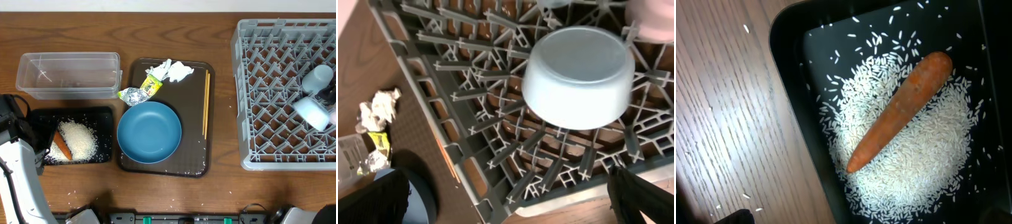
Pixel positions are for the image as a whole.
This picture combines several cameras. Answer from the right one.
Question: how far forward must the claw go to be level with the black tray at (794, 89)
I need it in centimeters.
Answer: 11.9 centimeters.

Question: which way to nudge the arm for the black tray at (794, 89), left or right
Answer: Left.

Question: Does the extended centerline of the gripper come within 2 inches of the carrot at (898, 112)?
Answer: Yep.

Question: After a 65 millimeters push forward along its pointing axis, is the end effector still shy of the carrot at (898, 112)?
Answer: Yep.

